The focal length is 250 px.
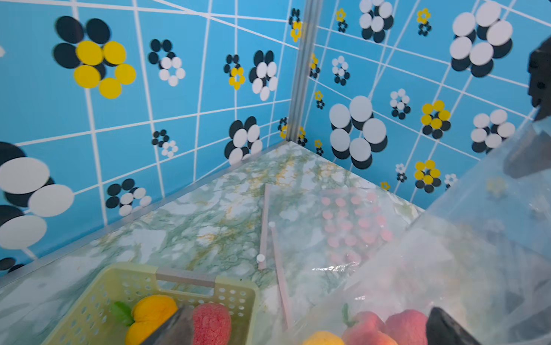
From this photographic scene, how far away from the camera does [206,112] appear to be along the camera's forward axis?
2.142 ft

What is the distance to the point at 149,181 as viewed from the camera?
0.604 metres

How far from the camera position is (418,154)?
72.8 centimetres

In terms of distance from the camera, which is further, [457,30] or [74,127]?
[457,30]

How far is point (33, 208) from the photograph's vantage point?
45.8cm

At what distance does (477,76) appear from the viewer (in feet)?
1.883

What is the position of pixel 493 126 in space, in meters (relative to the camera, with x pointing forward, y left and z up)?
(0.583, -0.564, 0.110)

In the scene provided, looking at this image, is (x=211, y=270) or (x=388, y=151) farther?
(x=388, y=151)

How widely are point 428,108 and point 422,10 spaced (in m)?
0.234

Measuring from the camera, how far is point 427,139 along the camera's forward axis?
700 millimetres

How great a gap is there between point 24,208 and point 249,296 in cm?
38.6

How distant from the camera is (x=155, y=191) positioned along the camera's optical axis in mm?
625

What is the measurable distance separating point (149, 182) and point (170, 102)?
0.577 ft

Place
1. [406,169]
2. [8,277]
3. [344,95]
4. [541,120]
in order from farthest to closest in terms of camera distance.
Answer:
[344,95]
[406,169]
[8,277]
[541,120]

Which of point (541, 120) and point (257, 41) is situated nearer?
point (541, 120)

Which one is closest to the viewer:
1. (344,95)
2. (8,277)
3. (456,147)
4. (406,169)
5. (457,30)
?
(8,277)

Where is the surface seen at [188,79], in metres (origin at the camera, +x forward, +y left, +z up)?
(0.581, 0.185, 0.190)

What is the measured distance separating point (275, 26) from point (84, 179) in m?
0.565

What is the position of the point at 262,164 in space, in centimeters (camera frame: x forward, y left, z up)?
(80.0, 3.5, 2.4)

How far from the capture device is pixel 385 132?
77.5 centimetres

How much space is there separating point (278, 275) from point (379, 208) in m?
0.374

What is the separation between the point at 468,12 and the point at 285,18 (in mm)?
464

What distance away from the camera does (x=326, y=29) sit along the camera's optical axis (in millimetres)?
794
